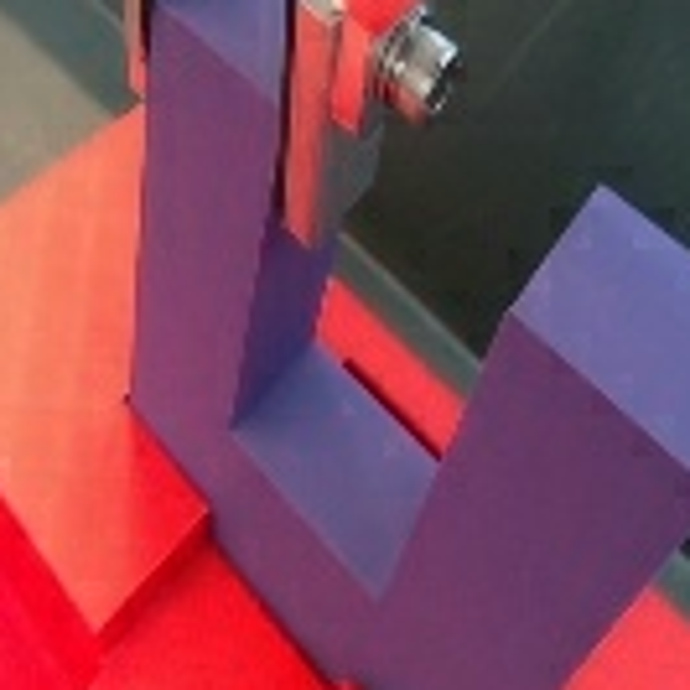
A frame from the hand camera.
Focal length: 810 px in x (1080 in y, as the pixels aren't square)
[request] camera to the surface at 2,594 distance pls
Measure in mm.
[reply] 210 millimetres.
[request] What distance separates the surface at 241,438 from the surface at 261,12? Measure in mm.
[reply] 68 millimetres.
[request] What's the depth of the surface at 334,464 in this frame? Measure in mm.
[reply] 176 millimetres.
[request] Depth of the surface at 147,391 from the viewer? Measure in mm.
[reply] 186 millimetres.
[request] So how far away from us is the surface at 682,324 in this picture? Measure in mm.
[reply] 123 millimetres.
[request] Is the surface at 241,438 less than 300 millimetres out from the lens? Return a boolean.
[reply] True
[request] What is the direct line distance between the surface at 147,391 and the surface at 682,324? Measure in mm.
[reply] 113 millimetres.
